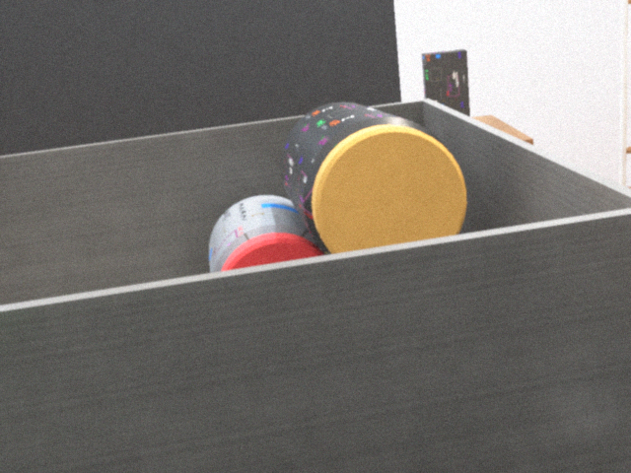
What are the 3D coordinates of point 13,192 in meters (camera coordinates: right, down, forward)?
(-0.202, -0.029, 0.533)

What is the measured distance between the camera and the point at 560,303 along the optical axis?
28.3 cm

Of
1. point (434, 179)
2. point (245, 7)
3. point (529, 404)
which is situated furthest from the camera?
point (245, 7)

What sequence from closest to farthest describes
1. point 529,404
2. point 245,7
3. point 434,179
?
point 529,404
point 434,179
point 245,7

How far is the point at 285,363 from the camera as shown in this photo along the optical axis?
0.274 m

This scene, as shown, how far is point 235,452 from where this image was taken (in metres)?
0.281

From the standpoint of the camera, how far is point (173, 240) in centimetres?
55.9

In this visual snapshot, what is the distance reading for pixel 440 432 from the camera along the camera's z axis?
0.957ft

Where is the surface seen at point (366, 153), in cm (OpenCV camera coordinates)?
(2.3, -3.8, 36.5)

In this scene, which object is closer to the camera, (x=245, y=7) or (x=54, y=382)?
(x=54, y=382)

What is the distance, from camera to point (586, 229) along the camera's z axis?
276 millimetres

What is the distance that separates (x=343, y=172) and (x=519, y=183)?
97mm

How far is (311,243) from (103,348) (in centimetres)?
20.4

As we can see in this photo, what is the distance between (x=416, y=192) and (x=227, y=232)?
0.149 meters

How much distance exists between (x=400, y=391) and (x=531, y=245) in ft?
0.227

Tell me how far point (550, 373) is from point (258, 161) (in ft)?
1.005

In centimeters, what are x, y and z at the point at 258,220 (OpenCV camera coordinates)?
(-3.3, -1.0, 47.0)

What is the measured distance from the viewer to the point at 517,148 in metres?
0.398

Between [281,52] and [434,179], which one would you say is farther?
[281,52]

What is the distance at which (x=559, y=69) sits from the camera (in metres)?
3.432

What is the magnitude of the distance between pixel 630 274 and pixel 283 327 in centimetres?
12.5

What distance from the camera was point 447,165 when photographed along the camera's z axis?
372 millimetres
